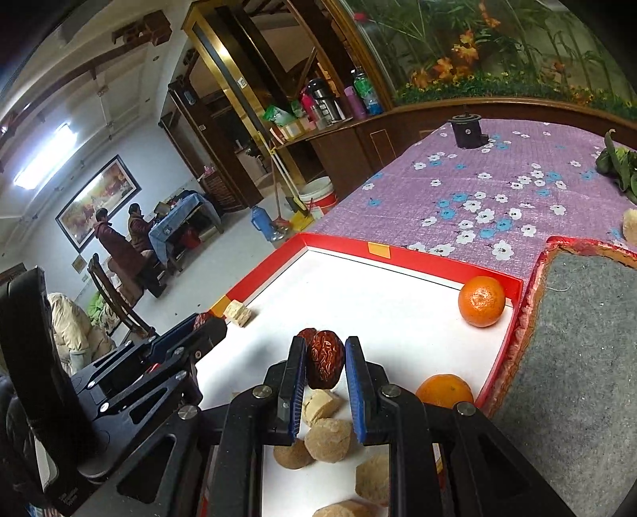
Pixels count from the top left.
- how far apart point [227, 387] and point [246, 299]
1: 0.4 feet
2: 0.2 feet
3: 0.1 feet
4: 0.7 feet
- 1: 0.4 feet
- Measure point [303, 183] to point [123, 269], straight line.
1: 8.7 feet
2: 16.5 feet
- 1: 8.7 feet
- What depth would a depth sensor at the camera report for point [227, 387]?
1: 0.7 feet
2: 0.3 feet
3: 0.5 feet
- 1: 0.7 feet
